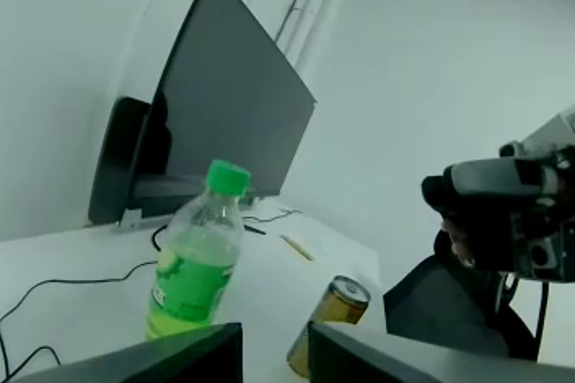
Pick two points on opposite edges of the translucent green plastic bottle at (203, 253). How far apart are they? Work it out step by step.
True size: about 5.5 cm
Edge pixels: (163, 243), (237, 263)
Size in the image = sqrt((237 - 163)^2 + (263 - 243)^2) = 77 px
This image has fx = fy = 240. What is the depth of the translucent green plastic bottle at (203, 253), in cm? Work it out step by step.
Depth = focal length * true size / size in the image = 240 * 5.5 / 77 = 17.1 cm
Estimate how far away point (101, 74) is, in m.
0.366
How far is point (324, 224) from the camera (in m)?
1.234
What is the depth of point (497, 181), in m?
0.140
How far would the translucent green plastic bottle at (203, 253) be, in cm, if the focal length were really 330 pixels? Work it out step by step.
Depth = focal length * true size / size in the image = 330 * 5.5 / 77 = 23.6 cm
